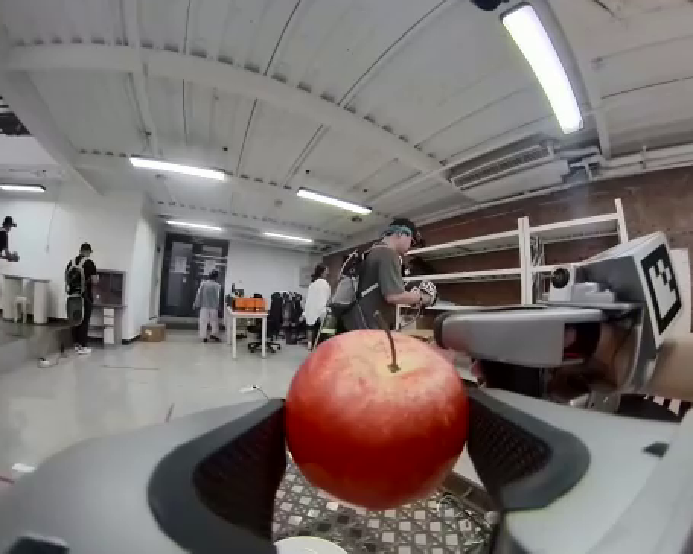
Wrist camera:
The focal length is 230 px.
**Question:** So how far away from us is the spot at x=271, y=136 in this picture?
A: 1.67m
B: 3.38m
C: 2.38m
**Answer:** C: 2.38m

**Question:** how far away is the spot at x=456, y=131 from the camera in this shot
A: 1.27m
B: 2.04m
C: 3.30m
**Answer:** B: 2.04m

**Question:** Compute the depth of the spot at x=203, y=256 in camera coordinates.
A: 3.13m
B: 1.78m
C: 5.49m
D: 1.01m
**Answer:** C: 5.49m

**Question:** How much further from the lens than the spot at x=538, y=119 is the spot at x=267, y=268?
A: 13.12m
B: 8.97m
C: 4.19m
D: 6.13m
**Answer:** C: 4.19m

**Question:** What distance is the spot at x=576, y=210 from the camera at?
A: 1.84m
B: 2.85m
**Answer:** A: 1.84m

**Question:** Depth reading at the spot at x=273, y=203?
A: 4.27m
B: 9.33m
**Answer:** A: 4.27m

